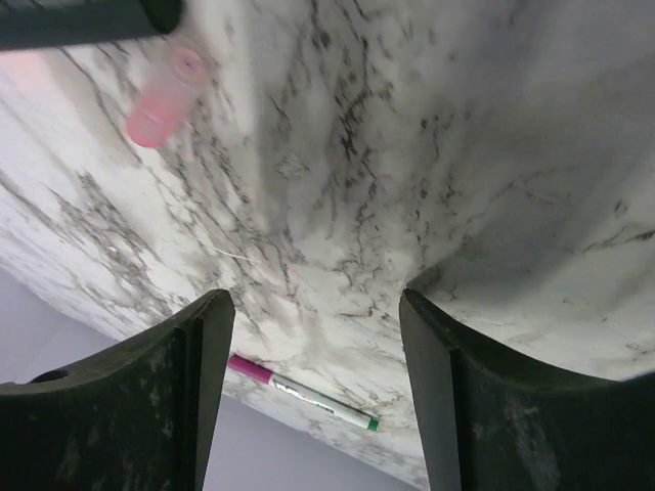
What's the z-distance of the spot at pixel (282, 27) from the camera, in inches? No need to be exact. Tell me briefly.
The camera is separated from the spot at pixel (282, 27) by 3 in.
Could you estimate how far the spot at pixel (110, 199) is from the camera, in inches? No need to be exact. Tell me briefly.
The range from the camera to the spot at pixel (110, 199) is 8 in.
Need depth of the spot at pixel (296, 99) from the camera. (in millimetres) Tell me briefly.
In this image, the depth of the spot at pixel (296, 99) is roughly 97 mm.
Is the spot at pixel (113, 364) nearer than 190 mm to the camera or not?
Yes.
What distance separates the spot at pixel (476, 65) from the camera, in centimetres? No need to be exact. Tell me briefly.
The depth of the spot at pixel (476, 65) is 7 cm.
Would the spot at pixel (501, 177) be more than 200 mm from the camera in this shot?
No.
